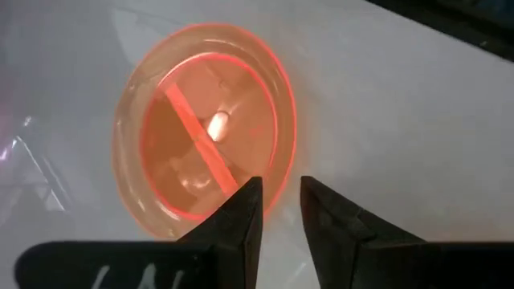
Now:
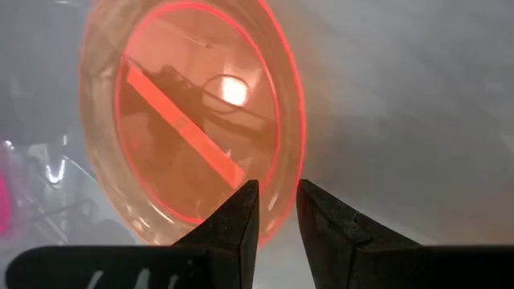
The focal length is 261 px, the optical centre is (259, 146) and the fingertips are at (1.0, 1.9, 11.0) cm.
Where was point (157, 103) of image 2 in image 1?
[182, 114]
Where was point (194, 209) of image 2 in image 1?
[190, 206]
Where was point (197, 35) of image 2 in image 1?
[225, 77]
